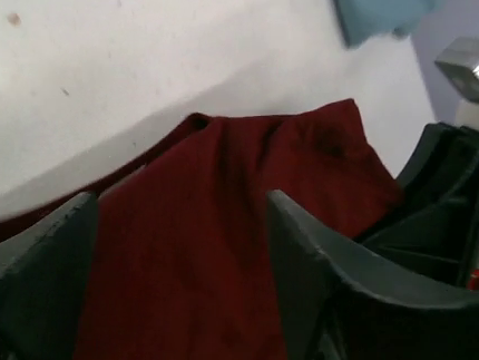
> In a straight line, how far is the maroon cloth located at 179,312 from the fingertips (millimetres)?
Around 128 millimetres.
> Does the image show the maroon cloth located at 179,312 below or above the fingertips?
Below.
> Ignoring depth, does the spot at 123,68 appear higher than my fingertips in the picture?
Yes.
